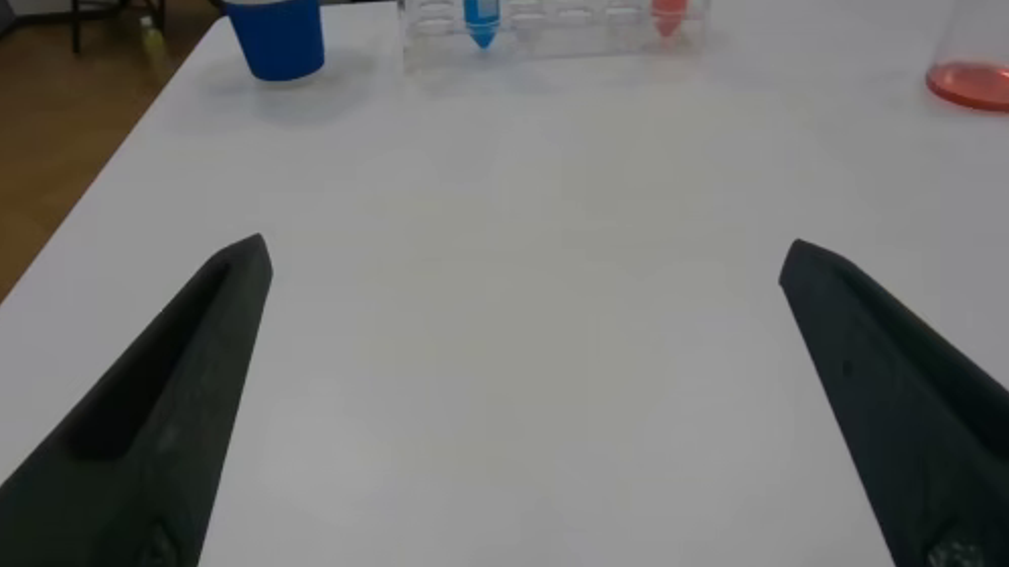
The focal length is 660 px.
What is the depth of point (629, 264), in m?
0.335
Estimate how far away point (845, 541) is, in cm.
22.4
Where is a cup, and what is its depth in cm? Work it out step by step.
Pixel: (272, 21)
Endpoints: (227, 15), (318, 7)
Apparent span = sqrt((318 - 227)^2 + (15 - 7)^2) = 91 px
Physical span ≈ 6.5 cm
Distance = focal length * physical span / apparent span = 660 * 6.5 / 91 = 47.1 cm
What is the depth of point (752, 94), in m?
0.460
